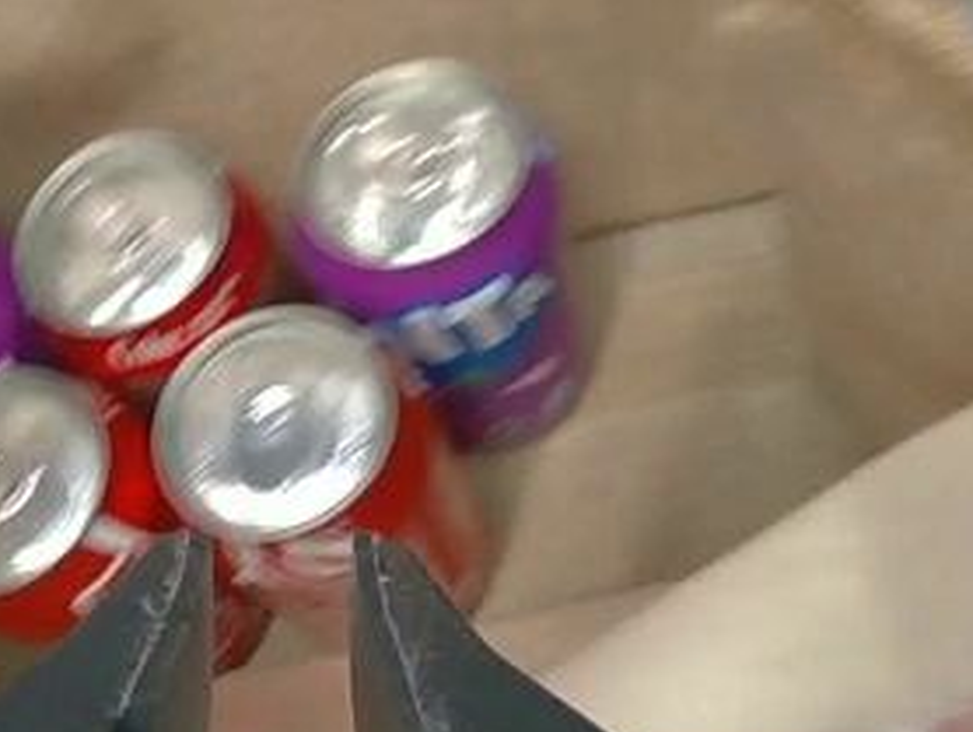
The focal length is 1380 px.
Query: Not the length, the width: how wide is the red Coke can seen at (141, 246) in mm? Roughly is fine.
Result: ~58 mm
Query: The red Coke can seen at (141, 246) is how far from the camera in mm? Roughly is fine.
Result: ~330 mm
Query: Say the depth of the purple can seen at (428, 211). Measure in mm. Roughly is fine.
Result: ~314 mm
